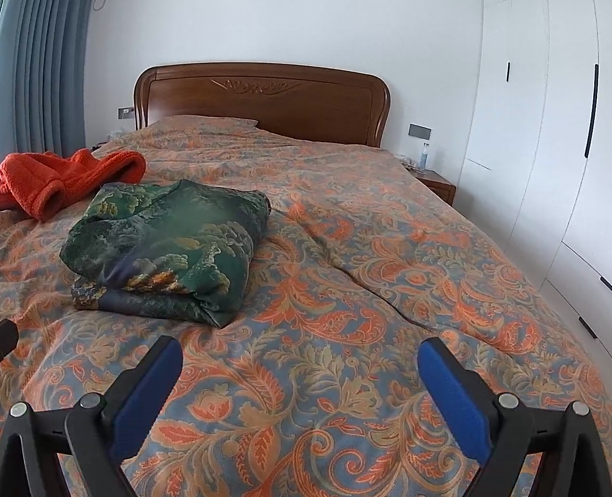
sensor-to-pixel (193, 345) distance = 1.0 ft
distance from camera to pixel (527, 165) = 4.5 ft
depth of pixel (310, 118) = 5.8 ft
camera-to-pixel (248, 290) distance = 1.3 ft
